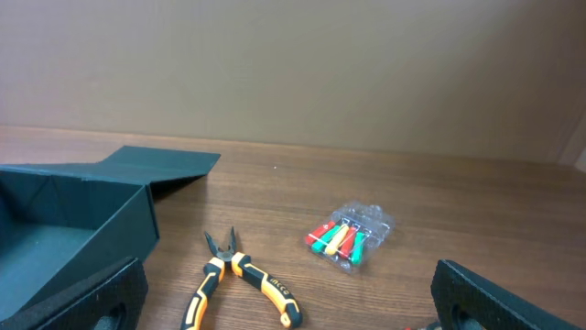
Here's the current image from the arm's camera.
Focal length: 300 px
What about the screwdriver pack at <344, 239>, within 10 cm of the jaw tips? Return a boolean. False
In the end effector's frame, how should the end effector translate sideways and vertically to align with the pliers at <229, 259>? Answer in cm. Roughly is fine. It's 7 cm to the left and 16 cm down.
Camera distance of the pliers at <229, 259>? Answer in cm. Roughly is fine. Depth: 32 cm.
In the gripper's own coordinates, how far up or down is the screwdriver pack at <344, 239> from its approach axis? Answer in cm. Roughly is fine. Go 16 cm down.
